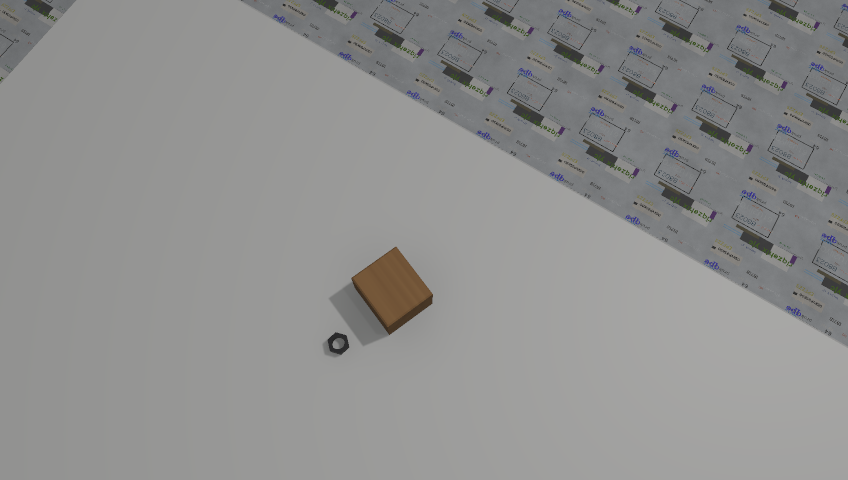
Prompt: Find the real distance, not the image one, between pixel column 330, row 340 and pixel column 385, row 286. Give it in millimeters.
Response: 54

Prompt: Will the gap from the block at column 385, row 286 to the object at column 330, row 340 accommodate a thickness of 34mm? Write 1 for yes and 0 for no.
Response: 0

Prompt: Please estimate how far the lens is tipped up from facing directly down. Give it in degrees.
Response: 17

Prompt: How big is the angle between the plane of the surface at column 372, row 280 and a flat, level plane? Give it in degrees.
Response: 0

